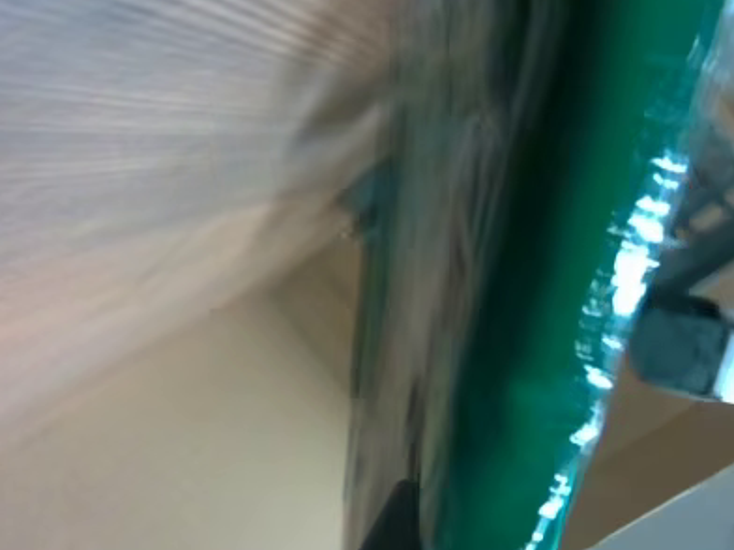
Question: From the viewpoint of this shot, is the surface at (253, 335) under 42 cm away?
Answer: Nope.

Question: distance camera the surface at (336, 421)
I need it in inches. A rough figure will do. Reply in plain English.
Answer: Measured from the camera, the surface at (336, 421) is 41 in away.

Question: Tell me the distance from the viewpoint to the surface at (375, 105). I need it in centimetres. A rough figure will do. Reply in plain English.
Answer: From the viewpoint of this photo, the surface at (375, 105) is 40 cm away.

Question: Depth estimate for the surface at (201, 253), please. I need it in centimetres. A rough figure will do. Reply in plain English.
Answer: Relative to the camera, the surface at (201, 253) sits at a depth of 45 cm.

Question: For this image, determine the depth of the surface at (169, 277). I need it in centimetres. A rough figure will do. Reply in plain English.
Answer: The surface at (169, 277) has a depth from the camera of 46 cm.

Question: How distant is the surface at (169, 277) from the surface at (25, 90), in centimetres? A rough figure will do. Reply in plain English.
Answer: Measured point to point, the surface at (25, 90) and the surface at (169, 277) are 31 cm apart.

